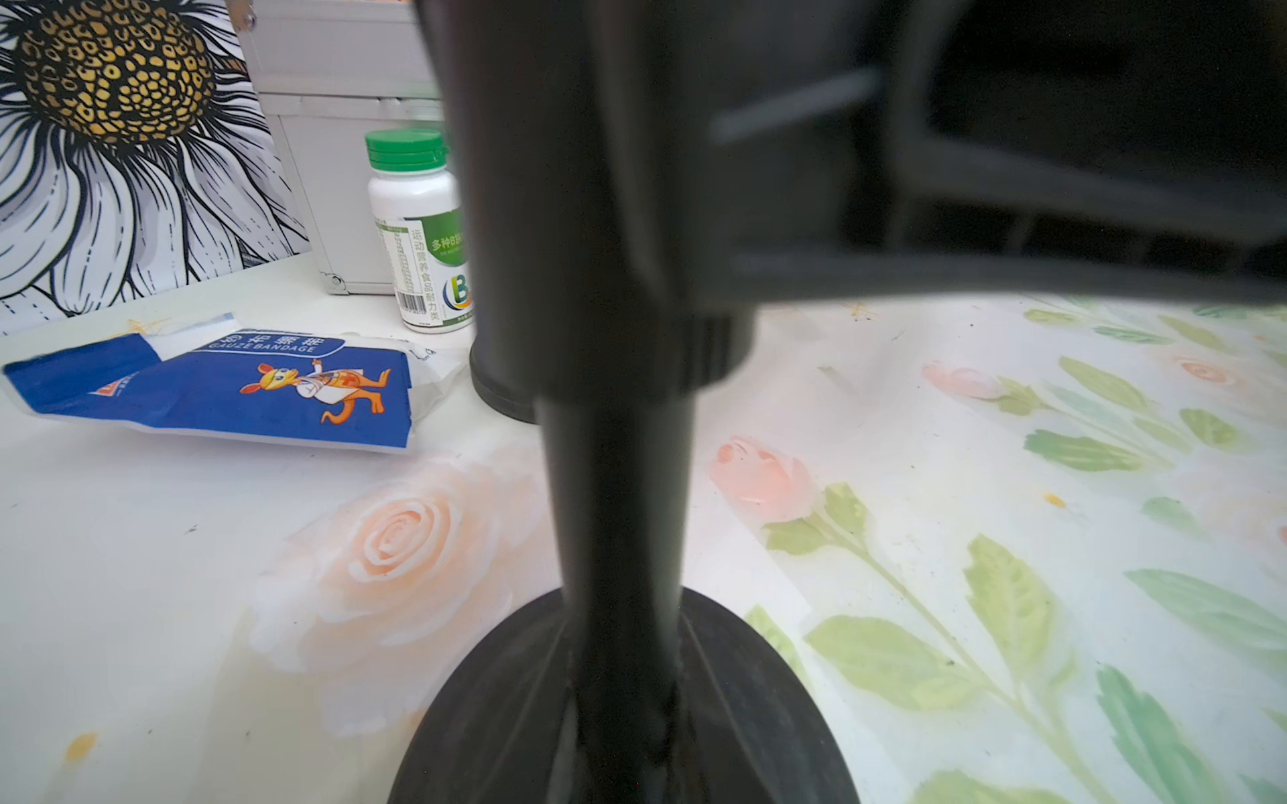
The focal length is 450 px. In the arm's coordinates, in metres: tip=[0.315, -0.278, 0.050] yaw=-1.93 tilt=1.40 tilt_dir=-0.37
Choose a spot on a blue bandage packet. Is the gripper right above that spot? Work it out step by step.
Blue bandage packet: at (230, 390)
Spot straight below the gripper: (622, 745)
Offset right in the picture: about -0.169 m
Offset up in the picture: about 0.109 m
Picture right, in the arm's axes = (cos(yaw), sin(yaw)) = (cos(-1.93), sin(-1.93)) = (-0.352, -0.936)
Picture up, in the arm's axes = (-sin(yaw), cos(yaw)) = (0.936, -0.352)
Move = offset right * picture right + offset up * picture up = -0.169 * (-0.352, -0.936) + 0.109 * (0.936, -0.352) = (0.162, 0.120) m
Goal = tip + move = (0.315, -0.278) + (0.162, 0.120) = (0.477, -0.158) m
Length of the move = sqrt(0.162^2 + 0.120^2) = 0.202 m
Lined up (within 0.02 m)? 0.202 >= 0.02, so no
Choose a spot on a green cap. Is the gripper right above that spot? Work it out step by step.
Green cap: at (407, 151)
Spot straight below the gripper: (622, 745)
Offset right in the picture: about -0.124 m
Offset up in the picture: about 0.229 m
Picture right, in the arm's axes = (cos(yaw), sin(yaw)) = (cos(-1.93), sin(-1.93)) = (-0.352, -0.936)
Picture up, in the arm's axes = (-sin(yaw), cos(yaw)) = (0.936, -0.352)
Move = offset right * picture right + offset up * picture up = -0.124 * (-0.352, -0.936) + 0.229 * (0.936, -0.352) = (0.258, 0.035) m
Goal = tip + move = (0.315, -0.278) + (0.258, 0.035) = (0.573, -0.243) m
Length of the move = sqrt(0.258^2 + 0.035^2) = 0.260 m
Lined up (within 0.02 m)? 0.260 >= 0.02, so no
